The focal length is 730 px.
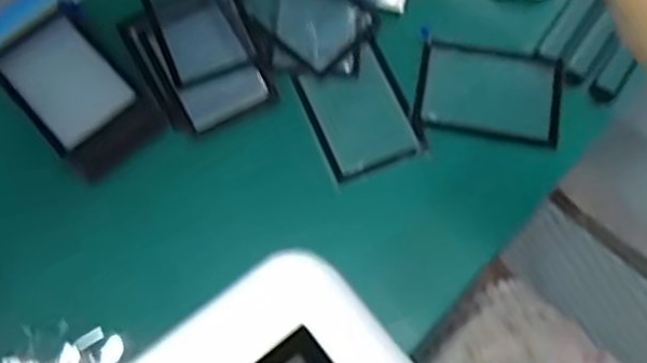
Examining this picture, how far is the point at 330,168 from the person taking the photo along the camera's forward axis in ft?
1.380

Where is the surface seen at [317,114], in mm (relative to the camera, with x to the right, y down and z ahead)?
(-4, -40, 432)

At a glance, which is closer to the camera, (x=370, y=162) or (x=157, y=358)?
(x=157, y=358)

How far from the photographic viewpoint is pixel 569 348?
1.803ft

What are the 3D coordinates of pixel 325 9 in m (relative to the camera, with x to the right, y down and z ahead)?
(0.001, -0.108, 0.452)

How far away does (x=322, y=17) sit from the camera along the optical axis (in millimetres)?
450

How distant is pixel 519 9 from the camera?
17.93 inches

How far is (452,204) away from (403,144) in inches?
1.72

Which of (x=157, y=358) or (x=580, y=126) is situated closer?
(x=157, y=358)

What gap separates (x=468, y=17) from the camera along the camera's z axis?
0.454m

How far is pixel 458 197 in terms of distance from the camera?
417 mm

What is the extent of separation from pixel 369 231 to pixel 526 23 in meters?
0.164

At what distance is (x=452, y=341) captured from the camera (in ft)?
1.758

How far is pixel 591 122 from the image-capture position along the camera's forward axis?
437mm

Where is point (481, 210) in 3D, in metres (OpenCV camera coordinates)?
(0.088, 0.016, 0.416)

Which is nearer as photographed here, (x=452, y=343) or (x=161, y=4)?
(x=161, y=4)

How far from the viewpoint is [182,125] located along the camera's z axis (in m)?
0.424

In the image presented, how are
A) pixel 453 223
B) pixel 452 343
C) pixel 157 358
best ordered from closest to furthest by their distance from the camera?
pixel 157 358 → pixel 453 223 → pixel 452 343

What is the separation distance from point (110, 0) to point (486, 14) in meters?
0.233

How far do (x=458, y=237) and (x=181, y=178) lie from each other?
0.521 feet

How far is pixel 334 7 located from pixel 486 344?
26.1 cm

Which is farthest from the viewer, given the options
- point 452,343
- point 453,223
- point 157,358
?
point 452,343

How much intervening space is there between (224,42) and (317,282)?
26.1cm
